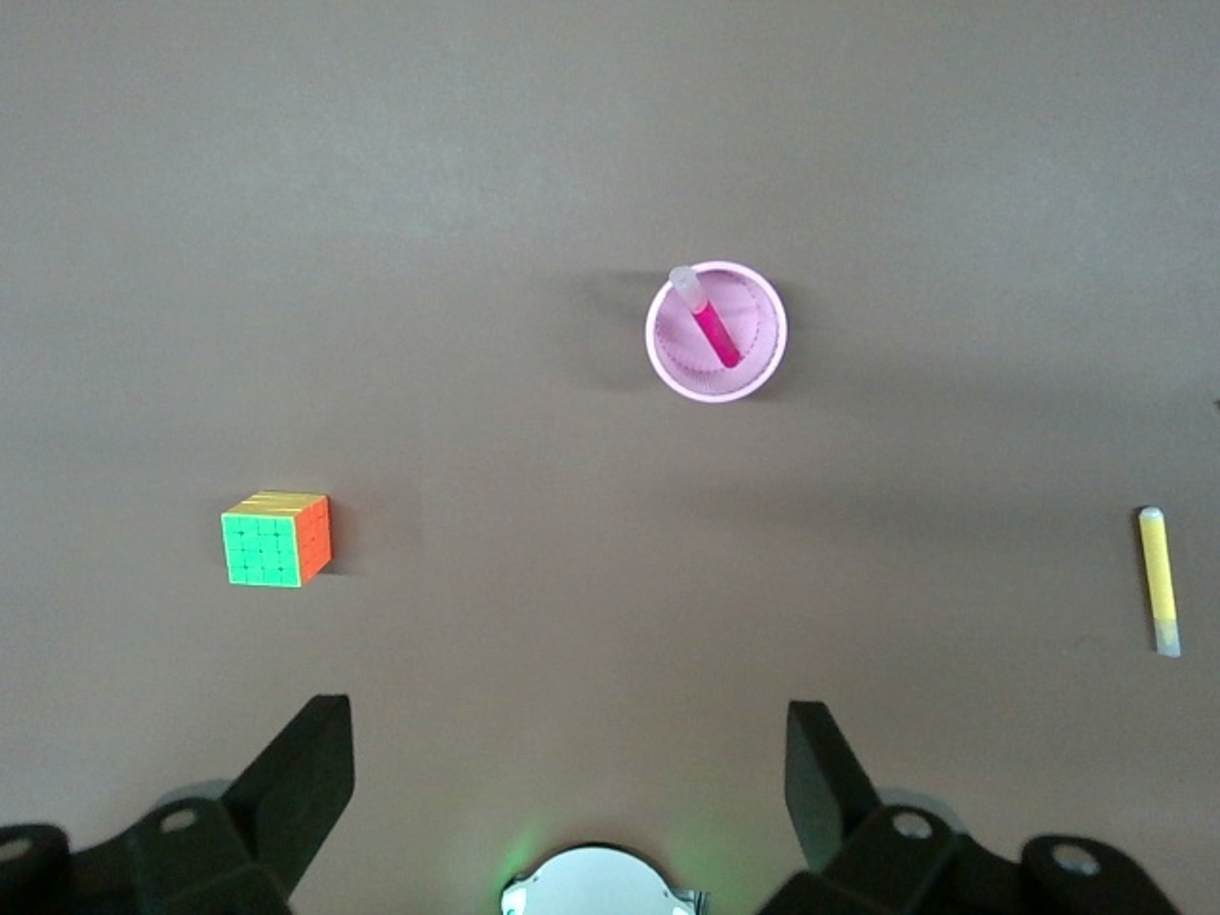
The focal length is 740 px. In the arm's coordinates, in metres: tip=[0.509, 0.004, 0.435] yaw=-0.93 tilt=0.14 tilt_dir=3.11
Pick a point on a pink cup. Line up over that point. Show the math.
Pink cup: at (715, 332)
Going straight down, the gripper lands at: (649, 436)
Error right in the picture ≈ 0.050 m
Error up in the picture ≈ 0.082 m
Picture right, in the arm's axes = (cos(yaw), sin(yaw)) = (cos(-0.93), sin(-0.93)) = (0.598, -0.802)
Picture up, in the arm's axes = (-sin(yaw), cos(yaw)) = (0.802, 0.598)
Move = error right × picture right + error up × picture up = 0.050 × (0.598, -0.802) + 0.082 × (0.802, 0.598) = (0.096, 0.009) m
Goal = tip + move = (0.509, 0.004) + (0.096, 0.009) = (0.605, 0.013) m
Length of the move = √(0.096² + 0.009²) = 0.096 m
Lined up before moving (within 0.02 m)? 0.096 ≥ 0.02, so no
